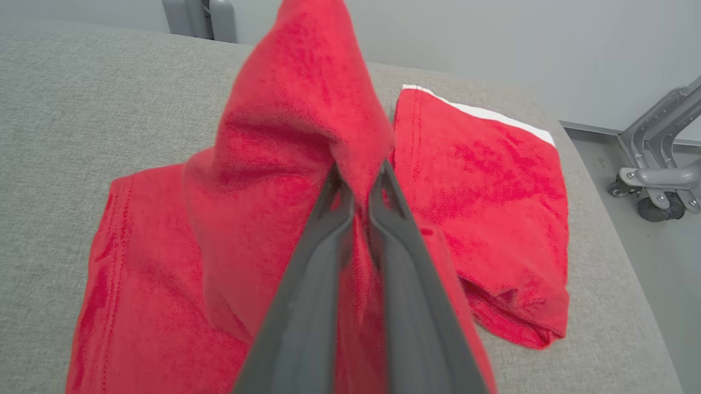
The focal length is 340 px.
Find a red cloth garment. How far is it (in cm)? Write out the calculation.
Position in the image: (476, 161)
Opposite edges: (480, 108), (482, 325)
Apparent span = sqrt((482 - 480)**2 + (325 - 108)**2) = 217 px
Actual span ~ 16.2 cm
Distance = focal length * actual span / apparent span = 340 * 16.2 / 217 = 25.4 cm
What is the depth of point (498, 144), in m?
0.263
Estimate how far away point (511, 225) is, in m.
0.229
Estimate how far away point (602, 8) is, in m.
0.584
